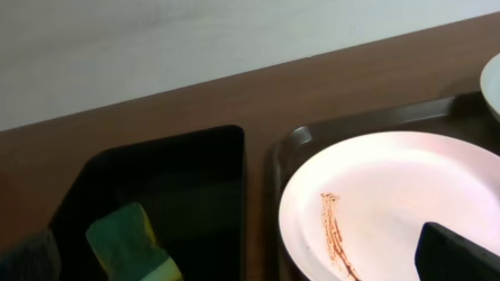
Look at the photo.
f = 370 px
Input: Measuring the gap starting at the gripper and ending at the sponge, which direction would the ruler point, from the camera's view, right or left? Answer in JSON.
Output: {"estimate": "left"}
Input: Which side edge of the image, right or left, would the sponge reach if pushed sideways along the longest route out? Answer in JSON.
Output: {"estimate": "right"}
